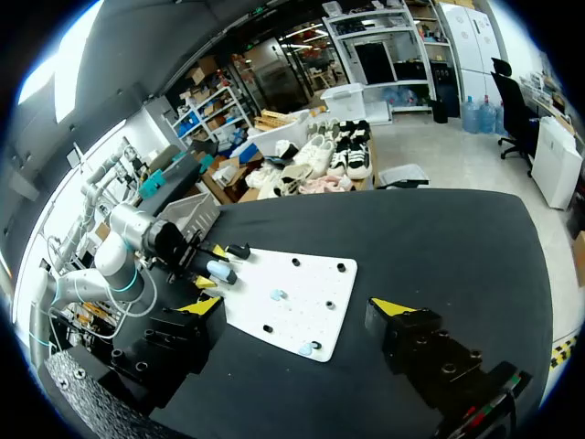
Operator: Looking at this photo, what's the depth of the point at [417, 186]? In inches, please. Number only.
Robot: 40.1
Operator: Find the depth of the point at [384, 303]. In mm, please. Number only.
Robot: 89
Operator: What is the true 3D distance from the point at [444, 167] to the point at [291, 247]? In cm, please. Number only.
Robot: 178.8
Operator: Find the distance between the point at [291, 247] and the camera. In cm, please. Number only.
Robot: 36.9
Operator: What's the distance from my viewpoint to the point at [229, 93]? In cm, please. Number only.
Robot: 279.1
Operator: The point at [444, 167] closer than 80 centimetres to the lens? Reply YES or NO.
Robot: NO
